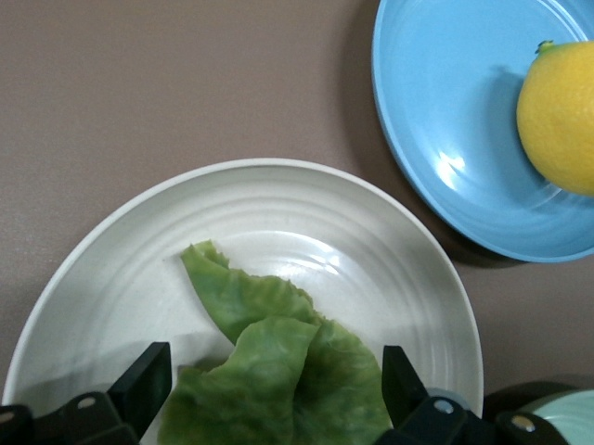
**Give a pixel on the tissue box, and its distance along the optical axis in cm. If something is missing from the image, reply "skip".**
skip

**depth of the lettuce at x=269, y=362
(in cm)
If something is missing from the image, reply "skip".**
It's 14.4 centimeters away.

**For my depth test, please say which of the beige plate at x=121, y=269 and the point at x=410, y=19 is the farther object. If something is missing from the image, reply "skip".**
Probably the point at x=410, y=19.

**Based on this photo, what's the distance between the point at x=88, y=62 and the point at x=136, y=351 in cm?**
It's about 13.1 centimeters.

